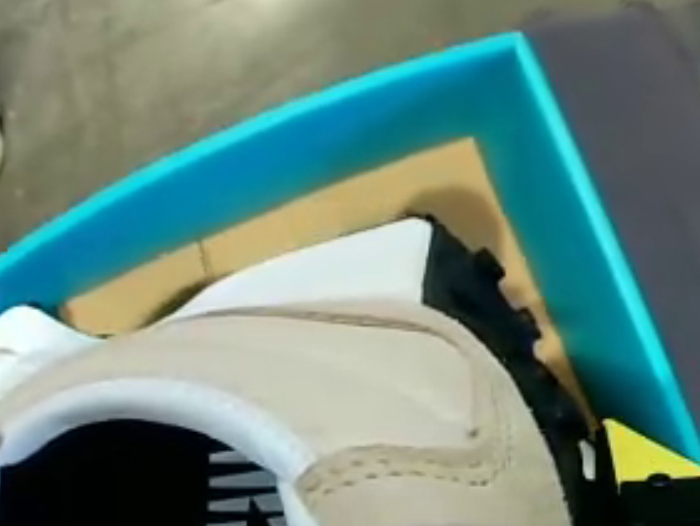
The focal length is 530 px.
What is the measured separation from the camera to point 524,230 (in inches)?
13.07

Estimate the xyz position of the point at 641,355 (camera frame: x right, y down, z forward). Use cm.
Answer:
(13.7, 4.7, 22.2)

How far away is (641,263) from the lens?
1.153 ft

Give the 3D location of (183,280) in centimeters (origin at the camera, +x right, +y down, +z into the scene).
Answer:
(-12.3, 1.3, 36.8)

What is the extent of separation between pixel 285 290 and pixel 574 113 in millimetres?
328

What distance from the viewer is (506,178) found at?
0.324 metres

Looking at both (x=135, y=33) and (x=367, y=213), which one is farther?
(x=135, y=33)

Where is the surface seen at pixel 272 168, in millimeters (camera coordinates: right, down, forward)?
(-45, -50, 286)

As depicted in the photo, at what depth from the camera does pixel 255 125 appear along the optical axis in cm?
23.2

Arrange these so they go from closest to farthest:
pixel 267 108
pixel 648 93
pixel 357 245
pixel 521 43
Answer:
pixel 357 245, pixel 521 43, pixel 648 93, pixel 267 108

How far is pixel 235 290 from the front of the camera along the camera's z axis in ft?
0.406

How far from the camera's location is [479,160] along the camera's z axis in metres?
0.358

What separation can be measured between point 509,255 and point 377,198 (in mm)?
101

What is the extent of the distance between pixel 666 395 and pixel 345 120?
8.23 inches

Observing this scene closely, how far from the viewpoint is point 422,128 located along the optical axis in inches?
12.08

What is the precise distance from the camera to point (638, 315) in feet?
0.711

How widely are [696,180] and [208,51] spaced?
1.170 m

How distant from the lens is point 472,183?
1.174ft

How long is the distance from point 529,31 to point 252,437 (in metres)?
0.394

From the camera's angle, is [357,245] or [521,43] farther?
[521,43]

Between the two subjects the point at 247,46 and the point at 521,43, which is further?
the point at 247,46

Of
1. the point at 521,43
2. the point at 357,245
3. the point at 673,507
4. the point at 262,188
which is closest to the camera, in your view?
the point at 673,507

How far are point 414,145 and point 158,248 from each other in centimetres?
19.0
